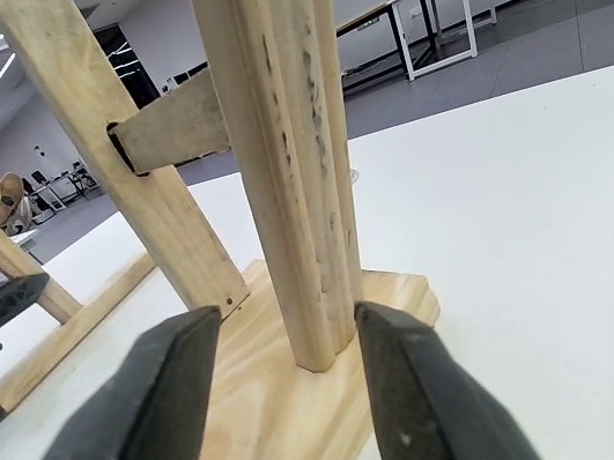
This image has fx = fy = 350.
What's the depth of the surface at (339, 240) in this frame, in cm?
About 13.0cm
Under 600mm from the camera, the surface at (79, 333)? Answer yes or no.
Yes
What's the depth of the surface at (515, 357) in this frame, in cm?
About 14.7cm
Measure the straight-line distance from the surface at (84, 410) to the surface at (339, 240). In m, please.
About 0.093m
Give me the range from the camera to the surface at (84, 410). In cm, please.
About 5.5cm
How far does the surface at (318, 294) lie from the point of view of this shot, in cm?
About 12.9cm
